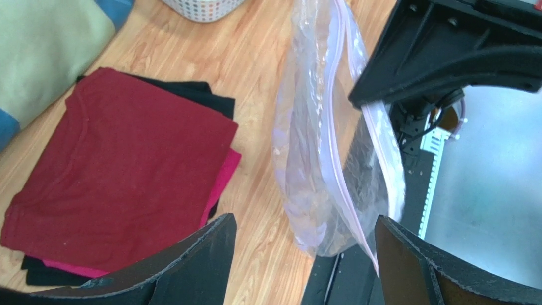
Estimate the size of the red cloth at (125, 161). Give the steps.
Actual size: about 25.6 cm
Opposite edges: (83, 266), (156, 87)
Apparent size = sqrt((156 - 83)^2 + (266 - 87)^2) = 193 px
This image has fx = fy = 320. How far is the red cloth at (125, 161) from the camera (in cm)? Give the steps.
Distance = focal length * actual size / apparent size = 320 * 25.6 / 193 = 42.4 cm
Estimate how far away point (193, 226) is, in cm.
42.7
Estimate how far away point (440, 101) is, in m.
0.493
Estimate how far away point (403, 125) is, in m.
0.570
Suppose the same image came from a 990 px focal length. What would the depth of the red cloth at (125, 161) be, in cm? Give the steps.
Distance = focal length * actual size / apparent size = 990 * 25.6 / 193 = 131.3 cm
